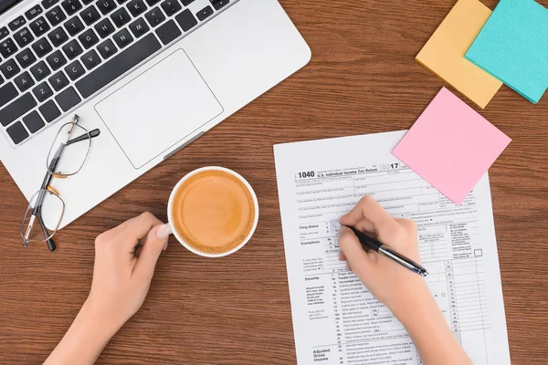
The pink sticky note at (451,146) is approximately 9 cm in width.
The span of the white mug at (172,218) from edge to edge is 8 cm.
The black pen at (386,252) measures 1 cm across.
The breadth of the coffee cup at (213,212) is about 8 cm.
